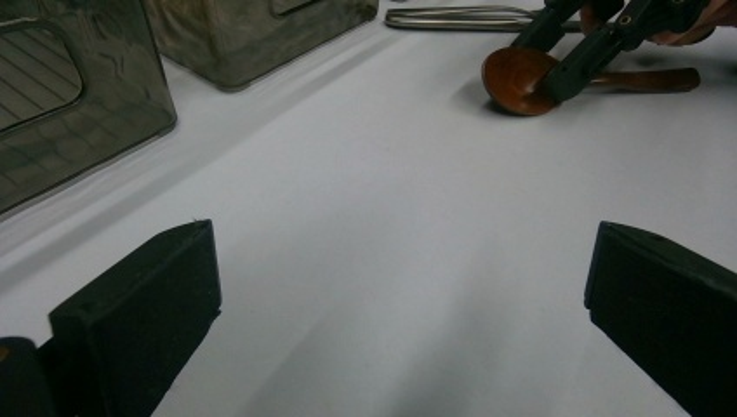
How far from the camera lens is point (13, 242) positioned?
139 millimetres

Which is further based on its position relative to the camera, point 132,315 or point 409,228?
point 409,228

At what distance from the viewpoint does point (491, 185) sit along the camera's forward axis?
18.9 cm

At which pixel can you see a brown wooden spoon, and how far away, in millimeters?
(511, 79), 220 millimeters

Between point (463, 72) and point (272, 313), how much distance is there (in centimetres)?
20.3

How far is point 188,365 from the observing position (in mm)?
120

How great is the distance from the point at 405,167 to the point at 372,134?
0.029 meters

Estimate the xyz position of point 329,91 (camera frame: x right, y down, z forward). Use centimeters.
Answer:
(-2.3, -7.0, 22.4)

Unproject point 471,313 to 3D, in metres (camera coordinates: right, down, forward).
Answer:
(0.039, 0.040, 0.143)

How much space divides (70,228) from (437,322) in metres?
0.146

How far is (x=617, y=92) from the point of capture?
0.262m

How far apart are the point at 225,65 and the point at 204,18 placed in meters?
0.024

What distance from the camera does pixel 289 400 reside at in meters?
0.117

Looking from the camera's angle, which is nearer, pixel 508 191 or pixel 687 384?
pixel 687 384

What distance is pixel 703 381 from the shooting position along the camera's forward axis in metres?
0.063

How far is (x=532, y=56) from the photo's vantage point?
0.224 m

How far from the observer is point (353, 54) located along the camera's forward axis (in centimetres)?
25.3

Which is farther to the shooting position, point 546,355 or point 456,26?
point 456,26
